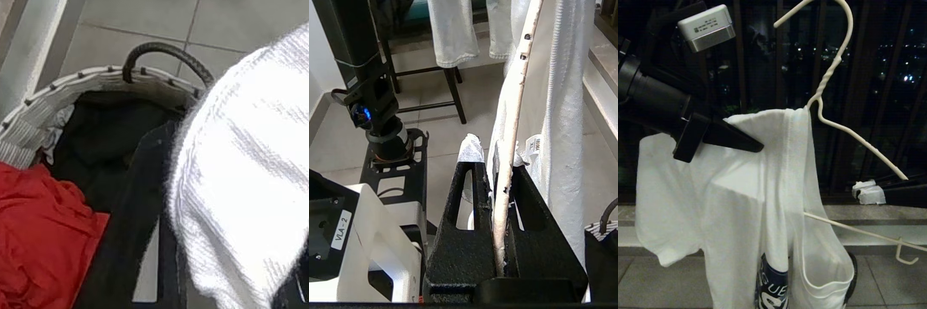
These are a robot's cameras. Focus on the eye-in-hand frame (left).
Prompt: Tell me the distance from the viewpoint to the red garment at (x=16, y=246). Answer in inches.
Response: Depth: 25 in.

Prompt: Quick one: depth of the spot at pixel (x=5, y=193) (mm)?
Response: Close to 676 mm.

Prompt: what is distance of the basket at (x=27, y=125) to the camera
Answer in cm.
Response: Roughly 75 cm.

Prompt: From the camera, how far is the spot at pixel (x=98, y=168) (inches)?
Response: About 28 in from the camera.

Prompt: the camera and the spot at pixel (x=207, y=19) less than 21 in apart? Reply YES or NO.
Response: NO

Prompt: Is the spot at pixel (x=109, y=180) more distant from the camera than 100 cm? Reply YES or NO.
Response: NO

